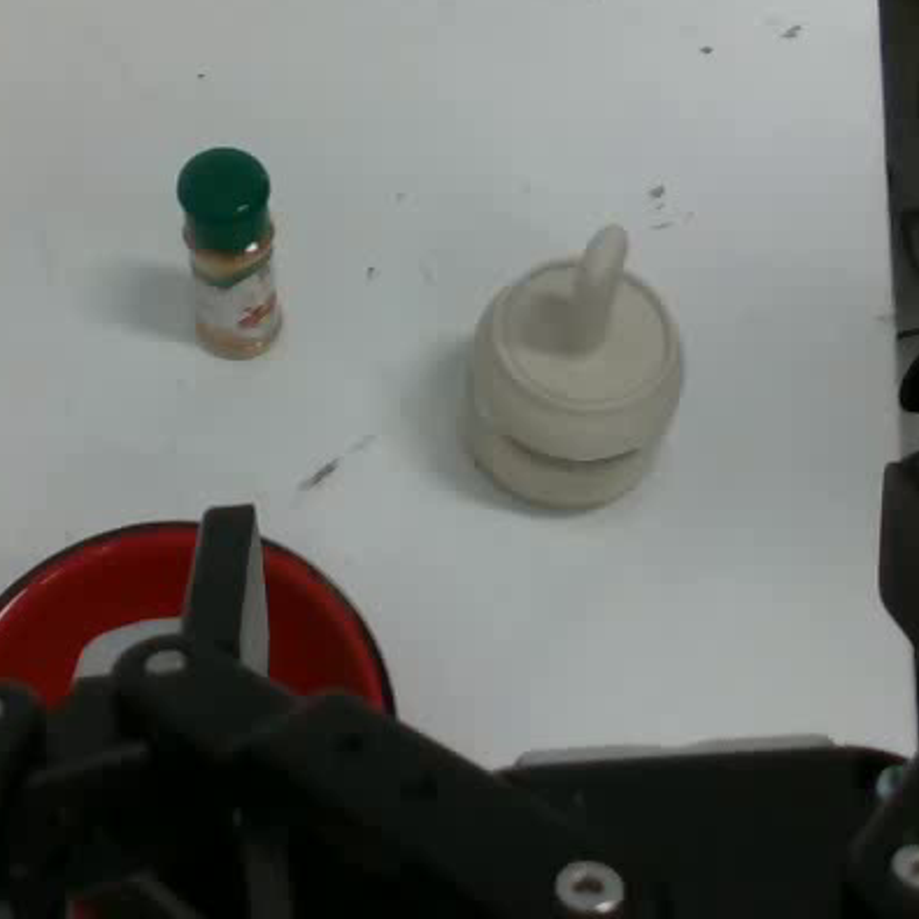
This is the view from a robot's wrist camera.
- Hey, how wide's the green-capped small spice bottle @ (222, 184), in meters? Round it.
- Around 0.03 m
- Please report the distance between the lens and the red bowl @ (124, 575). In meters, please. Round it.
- Around 0.50 m
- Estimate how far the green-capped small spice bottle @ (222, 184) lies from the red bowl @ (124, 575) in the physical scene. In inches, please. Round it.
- Around 6 in
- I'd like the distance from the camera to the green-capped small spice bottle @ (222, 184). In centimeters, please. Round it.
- Around 54 cm
